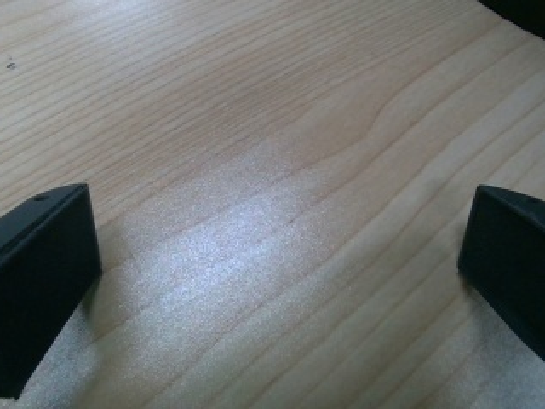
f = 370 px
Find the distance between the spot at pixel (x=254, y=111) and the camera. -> 11.5 centimetres
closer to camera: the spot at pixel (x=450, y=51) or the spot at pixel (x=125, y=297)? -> the spot at pixel (x=125, y=297)
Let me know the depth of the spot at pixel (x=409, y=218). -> 10.4 centimetres
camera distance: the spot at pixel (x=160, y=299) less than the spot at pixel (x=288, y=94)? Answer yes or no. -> yes
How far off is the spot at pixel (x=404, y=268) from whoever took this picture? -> 9.8 centimetres
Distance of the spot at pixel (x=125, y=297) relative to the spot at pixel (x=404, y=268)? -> 7.2 centimetres
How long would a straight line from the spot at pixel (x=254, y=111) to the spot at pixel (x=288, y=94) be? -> 1.3 centimetres
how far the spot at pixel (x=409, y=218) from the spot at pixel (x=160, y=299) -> 7.0 centimetres
